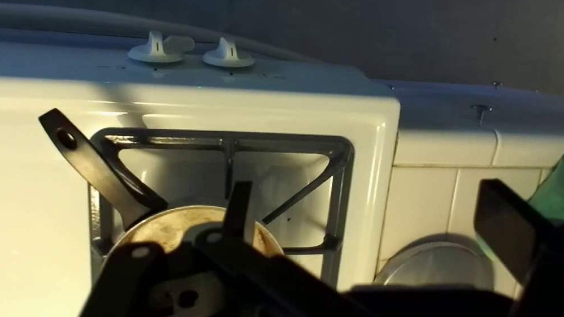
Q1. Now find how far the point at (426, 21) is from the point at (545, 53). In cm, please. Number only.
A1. 53.1

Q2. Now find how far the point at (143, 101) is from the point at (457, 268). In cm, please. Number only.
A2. 39.7

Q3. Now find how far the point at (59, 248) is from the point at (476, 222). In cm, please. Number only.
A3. 40.0

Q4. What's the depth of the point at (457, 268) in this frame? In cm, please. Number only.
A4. 49.1

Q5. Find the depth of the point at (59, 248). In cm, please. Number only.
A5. 42.0

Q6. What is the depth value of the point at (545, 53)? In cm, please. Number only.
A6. 158.2

